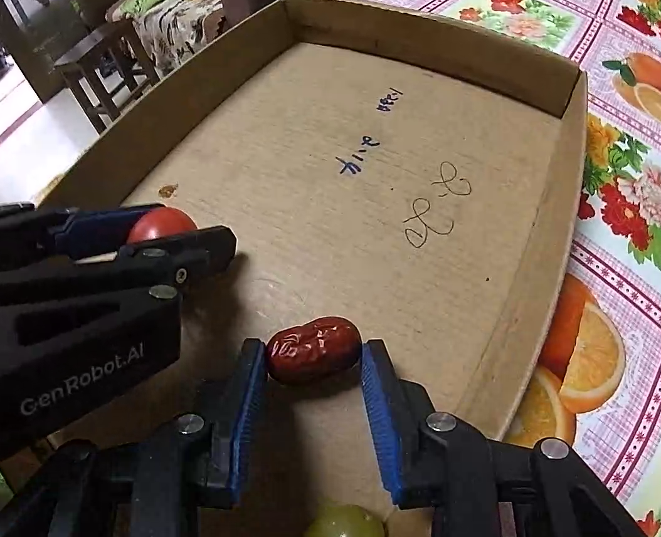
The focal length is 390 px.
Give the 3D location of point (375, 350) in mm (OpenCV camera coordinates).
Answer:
(13, 25, 113)

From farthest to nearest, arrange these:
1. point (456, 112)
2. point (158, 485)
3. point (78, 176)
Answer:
1. point (456, 112)
2. point (78, 176)
3. point (158, 485)

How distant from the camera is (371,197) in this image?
16.6cm

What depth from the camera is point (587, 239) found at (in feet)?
0.484

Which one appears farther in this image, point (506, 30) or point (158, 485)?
point (506, 30)

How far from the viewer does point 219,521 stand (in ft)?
0.355

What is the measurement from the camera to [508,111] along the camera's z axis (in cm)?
18.6

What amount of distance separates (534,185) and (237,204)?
0.141 metres

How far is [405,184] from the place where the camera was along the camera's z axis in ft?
0.549

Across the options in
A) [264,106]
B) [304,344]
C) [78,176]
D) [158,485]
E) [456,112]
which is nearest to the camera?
[158,485]

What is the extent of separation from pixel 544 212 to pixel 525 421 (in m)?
0.085

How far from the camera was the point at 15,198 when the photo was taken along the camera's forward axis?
1.538 m

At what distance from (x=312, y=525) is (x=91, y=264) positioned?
3.84 inches

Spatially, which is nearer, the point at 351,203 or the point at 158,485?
the point at 158,485

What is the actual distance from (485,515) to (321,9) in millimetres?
271

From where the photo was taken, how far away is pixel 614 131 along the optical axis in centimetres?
17.4

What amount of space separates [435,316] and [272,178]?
9.9cm

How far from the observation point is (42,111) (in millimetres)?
2003

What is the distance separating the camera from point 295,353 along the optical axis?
117 mm

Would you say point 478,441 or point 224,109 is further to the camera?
point 224,109

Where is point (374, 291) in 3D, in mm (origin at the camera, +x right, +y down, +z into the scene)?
(16, 9, 145)

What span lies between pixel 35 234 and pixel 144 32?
2.089 metres

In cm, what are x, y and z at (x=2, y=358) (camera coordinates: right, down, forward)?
(-5.4, 1.6, 4.6)
